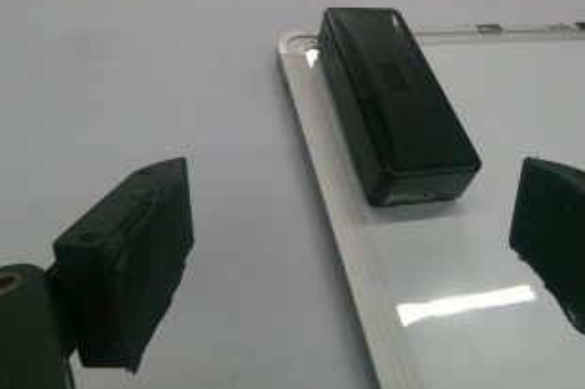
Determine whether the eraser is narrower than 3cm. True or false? false
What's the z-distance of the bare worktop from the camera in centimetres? roughly 23.4cm
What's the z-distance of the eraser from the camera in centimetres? roughly 20.2cm
